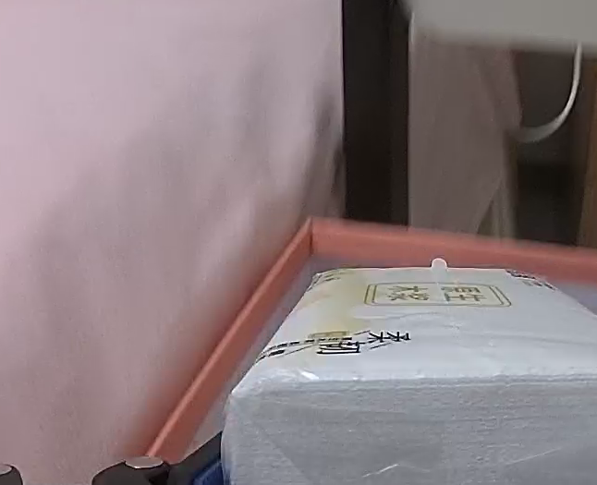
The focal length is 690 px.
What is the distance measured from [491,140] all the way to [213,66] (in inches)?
15.37

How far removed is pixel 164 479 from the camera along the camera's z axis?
0.356 feet

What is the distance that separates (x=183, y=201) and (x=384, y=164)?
10.7cm

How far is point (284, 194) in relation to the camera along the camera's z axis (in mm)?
271

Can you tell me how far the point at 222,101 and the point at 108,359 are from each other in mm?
130

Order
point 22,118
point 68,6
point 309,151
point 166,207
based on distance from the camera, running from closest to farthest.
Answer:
point 166,207
point 22,118
point 309,151
point 68,6

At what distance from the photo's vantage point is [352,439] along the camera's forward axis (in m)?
0.10

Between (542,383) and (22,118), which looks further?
(22,118)

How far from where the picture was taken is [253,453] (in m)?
0.11

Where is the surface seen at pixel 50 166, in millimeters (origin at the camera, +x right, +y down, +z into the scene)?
(-85, -25, 223)

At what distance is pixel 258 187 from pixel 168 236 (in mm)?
51

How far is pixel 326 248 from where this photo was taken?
274 mm

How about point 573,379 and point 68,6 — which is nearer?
point 573,379

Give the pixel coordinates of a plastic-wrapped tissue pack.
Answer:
(460,429)

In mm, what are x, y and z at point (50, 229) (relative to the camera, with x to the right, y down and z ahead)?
(-75, -4, 200)

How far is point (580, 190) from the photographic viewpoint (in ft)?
2.46

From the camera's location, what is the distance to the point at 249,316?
0.23 m

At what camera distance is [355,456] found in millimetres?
104
